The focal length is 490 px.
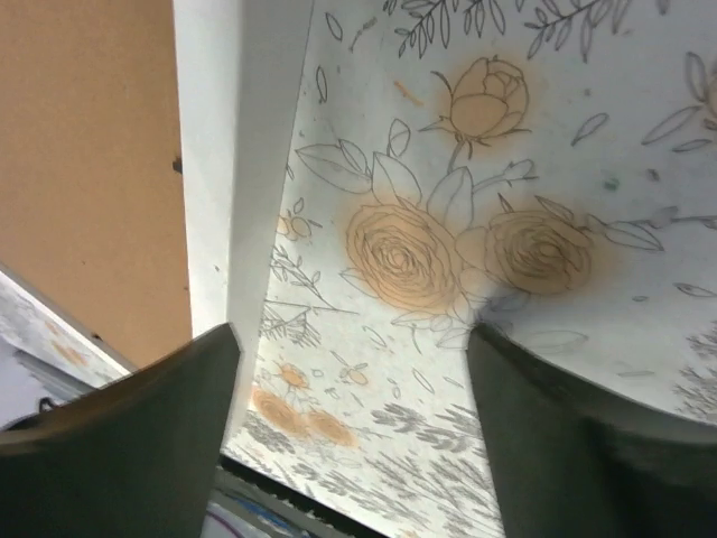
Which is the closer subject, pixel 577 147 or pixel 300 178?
pixel 577 147

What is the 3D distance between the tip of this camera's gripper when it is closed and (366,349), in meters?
0.041

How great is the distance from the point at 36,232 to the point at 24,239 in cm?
2.5

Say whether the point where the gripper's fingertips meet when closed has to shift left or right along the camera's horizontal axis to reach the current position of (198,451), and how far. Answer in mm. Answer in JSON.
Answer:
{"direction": "left", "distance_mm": 35}

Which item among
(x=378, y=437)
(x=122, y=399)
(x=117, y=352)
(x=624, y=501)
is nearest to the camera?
(x=624, y=501)

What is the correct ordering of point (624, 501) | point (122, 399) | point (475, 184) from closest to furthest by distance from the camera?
point (624, 501) → point (122, 399) → point (475, 184)

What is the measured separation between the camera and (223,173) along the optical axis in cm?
12.7

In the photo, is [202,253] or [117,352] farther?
[117,352]

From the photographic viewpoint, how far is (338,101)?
12.3 centimetres

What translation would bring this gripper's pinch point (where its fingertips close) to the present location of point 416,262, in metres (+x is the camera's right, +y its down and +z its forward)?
(0.019, -0.022, -0.004)

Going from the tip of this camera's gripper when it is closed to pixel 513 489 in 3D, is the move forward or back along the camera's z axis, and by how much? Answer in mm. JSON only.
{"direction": "back", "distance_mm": 43}

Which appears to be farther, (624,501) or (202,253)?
(202,253)

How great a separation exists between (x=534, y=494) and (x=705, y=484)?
50 mm

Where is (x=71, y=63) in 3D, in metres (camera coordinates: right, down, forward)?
(-0.084, -0.060, 0.140)

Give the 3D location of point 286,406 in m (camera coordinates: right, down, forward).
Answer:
(-0.041, 0.077, 0.270)

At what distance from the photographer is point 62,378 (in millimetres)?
633

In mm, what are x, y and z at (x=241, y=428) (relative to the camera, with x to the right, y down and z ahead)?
(-83, 113, 340)

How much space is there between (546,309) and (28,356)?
78.7 cm

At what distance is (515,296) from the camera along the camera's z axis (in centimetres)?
13.2

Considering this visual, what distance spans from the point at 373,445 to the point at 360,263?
4.76 inches

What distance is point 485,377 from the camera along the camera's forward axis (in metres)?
0.127

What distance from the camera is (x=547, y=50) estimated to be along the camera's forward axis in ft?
0.299

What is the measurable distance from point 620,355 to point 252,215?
0.110 metres

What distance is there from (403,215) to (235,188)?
47 millimetres

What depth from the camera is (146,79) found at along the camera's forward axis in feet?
0.416

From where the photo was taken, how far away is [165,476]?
3.62 inches

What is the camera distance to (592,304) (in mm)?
121
